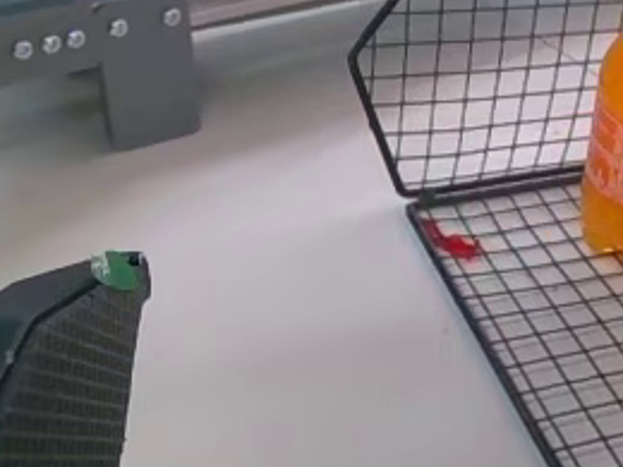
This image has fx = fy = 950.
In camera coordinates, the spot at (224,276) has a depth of 0.366m.
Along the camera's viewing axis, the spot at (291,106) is 0.478m out.
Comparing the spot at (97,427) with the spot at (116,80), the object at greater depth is the spot at (116,80).
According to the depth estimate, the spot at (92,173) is 0.432m from the camera.
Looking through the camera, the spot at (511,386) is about 0.306m away.
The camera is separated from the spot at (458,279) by 0.358m.
